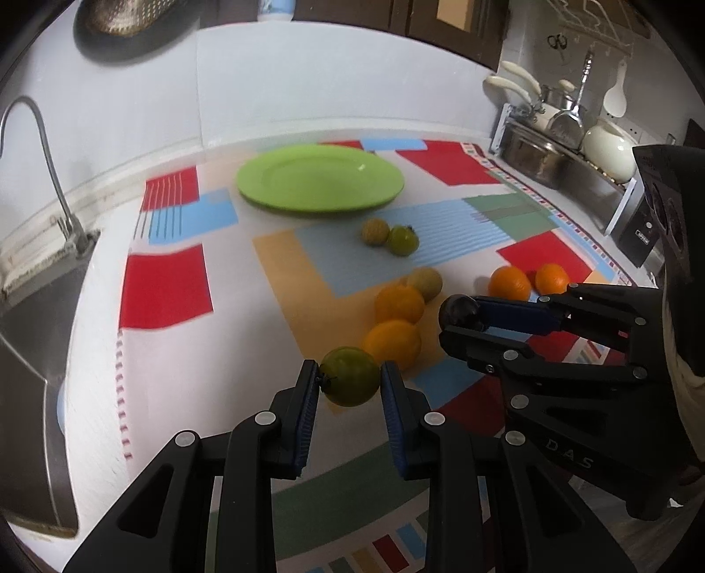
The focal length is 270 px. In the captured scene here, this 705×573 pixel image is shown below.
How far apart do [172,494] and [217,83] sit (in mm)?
455

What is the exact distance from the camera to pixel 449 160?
47.0cm

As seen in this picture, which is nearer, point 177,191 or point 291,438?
point 291,438

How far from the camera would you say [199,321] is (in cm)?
17.9

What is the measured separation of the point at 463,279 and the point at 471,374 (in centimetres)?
9.9

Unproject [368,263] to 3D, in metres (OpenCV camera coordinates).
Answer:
(0.017, -0.031, 0.236)

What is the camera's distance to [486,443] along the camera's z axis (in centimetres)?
6.5

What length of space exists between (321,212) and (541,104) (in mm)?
675

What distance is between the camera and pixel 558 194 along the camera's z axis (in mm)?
508

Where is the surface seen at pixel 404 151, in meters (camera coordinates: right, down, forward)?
(0.107, -0.287, 0.464)

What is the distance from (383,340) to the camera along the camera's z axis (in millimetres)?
155

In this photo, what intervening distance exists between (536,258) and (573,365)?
26.1 cm

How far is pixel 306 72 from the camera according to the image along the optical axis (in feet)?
1.044

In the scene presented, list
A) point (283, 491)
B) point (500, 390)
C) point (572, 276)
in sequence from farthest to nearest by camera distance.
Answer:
point (572, 276) > point (500, 390) > point (283, 491)

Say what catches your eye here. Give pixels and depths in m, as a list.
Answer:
- green tomato (350,376): 0.107 m

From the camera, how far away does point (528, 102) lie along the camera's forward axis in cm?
43.2

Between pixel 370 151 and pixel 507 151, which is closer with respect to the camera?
pixel 370 151

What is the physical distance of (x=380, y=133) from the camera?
1.485 ft
